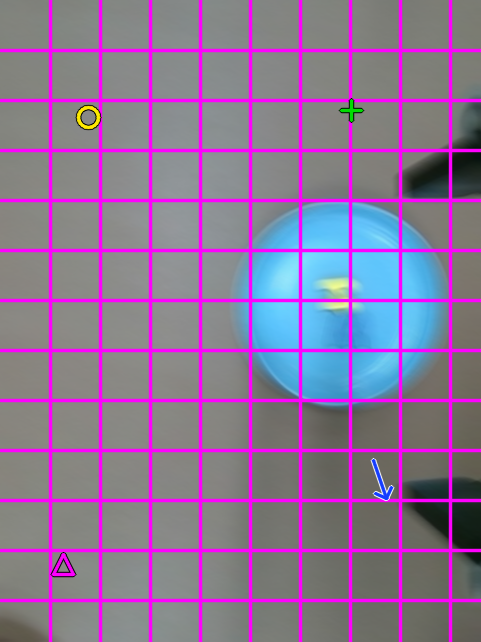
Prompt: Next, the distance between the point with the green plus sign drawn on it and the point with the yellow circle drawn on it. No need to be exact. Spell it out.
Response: twenty-six centimetres

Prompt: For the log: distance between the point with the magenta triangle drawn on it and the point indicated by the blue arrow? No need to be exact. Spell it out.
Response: thirty-four centimetres

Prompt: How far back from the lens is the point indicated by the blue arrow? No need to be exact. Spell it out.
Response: fifty-one centimetres

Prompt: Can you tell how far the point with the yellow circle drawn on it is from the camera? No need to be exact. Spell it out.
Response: forty-eight centimetres

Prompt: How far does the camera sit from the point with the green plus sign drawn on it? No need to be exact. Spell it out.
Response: forty-nine centimetres

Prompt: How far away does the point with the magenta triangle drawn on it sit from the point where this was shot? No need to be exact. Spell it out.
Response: fifty centimetres

